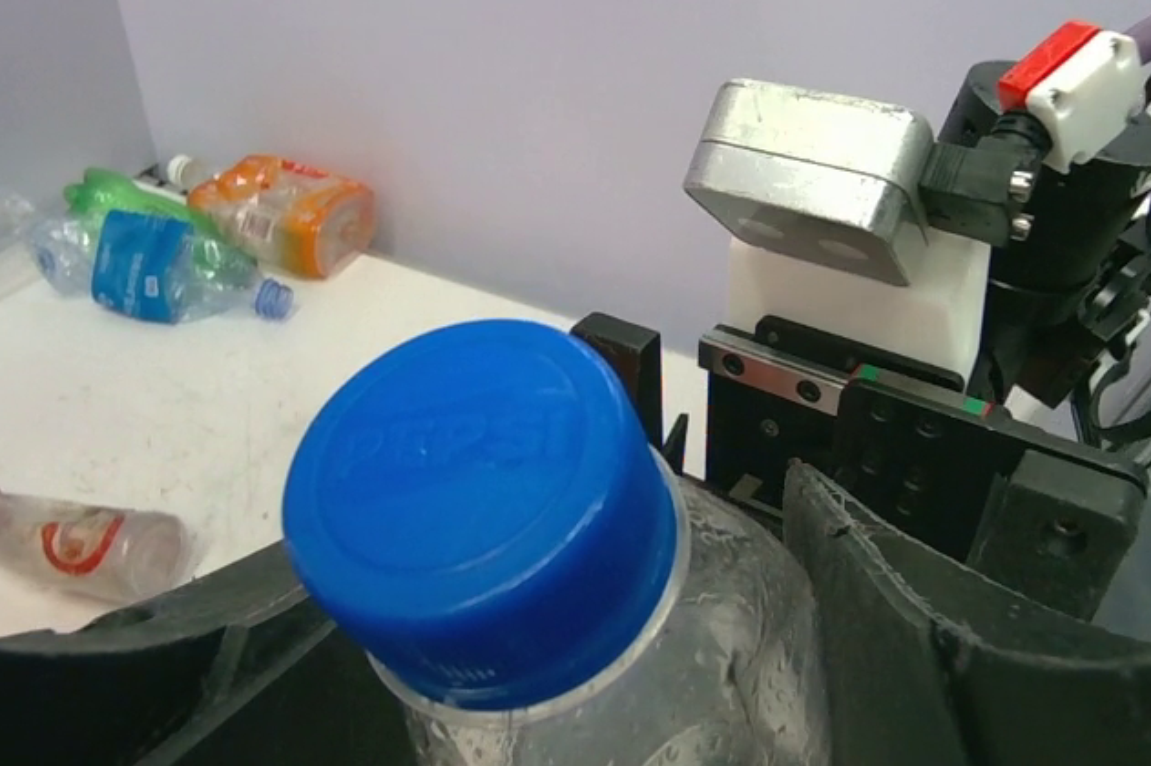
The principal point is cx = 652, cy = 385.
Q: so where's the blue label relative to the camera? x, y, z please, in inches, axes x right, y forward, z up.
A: (-17.0, 26.0, 4.9)
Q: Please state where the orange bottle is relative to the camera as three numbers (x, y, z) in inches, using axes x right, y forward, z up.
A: (-13.3, 28.6, 6.4)
